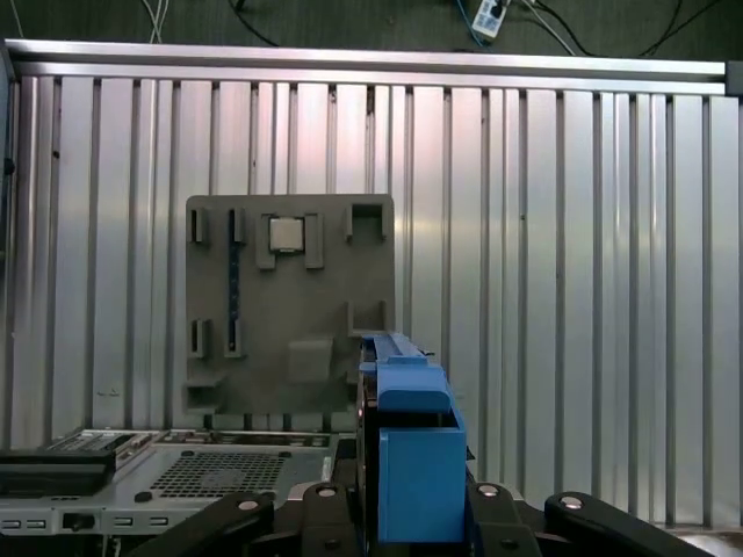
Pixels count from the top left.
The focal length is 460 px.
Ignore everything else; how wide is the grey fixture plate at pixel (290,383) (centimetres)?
20.7 centimetres.

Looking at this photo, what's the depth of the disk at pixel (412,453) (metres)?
0.108 metres.

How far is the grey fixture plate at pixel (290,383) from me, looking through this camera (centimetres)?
46.0 centimetres.

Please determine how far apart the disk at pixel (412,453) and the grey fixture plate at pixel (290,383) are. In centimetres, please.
36.7 centimetres.

